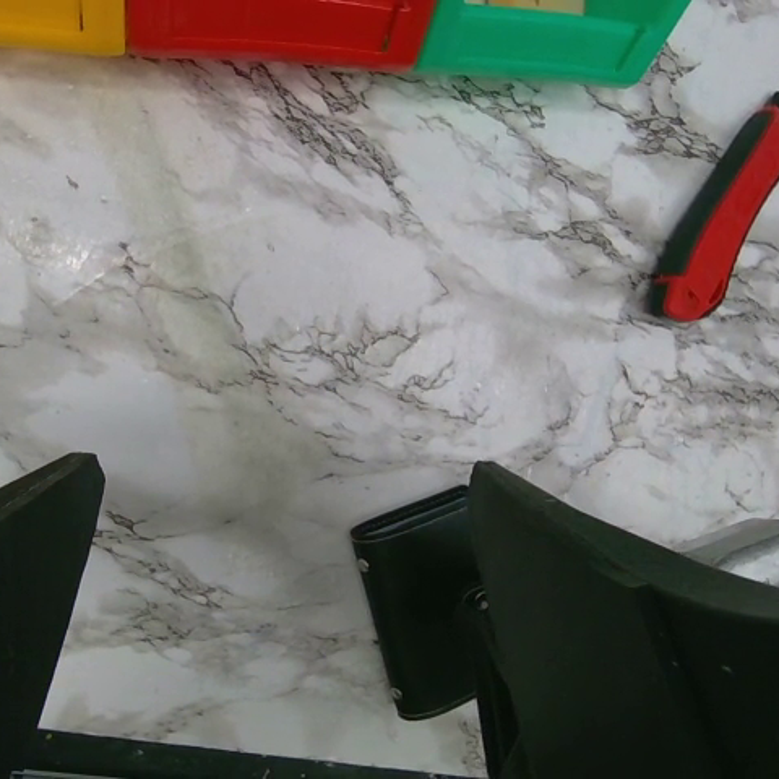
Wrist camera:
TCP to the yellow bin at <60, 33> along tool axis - 6.9 inches
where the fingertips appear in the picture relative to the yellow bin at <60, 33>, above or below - below
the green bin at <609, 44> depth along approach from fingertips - 9.0 inches
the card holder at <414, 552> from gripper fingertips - 7.1 inches
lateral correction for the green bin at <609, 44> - 5.8 inches right
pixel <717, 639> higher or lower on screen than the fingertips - lower
